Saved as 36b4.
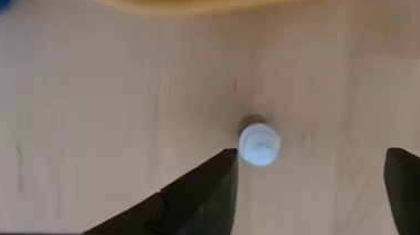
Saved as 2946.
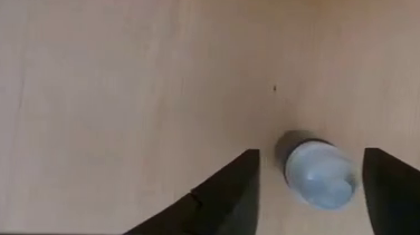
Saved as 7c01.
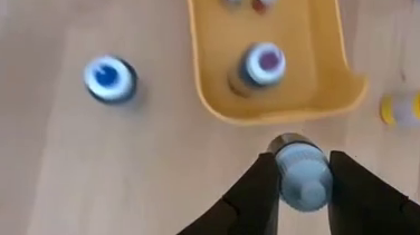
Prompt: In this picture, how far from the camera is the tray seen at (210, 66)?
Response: ~35.3cm

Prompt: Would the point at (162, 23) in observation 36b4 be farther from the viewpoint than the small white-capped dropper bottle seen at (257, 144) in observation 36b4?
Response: yes

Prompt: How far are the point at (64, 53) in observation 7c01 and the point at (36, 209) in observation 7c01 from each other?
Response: ~13.5cm

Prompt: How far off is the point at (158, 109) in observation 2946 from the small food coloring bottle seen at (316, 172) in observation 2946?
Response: ~5.8cm

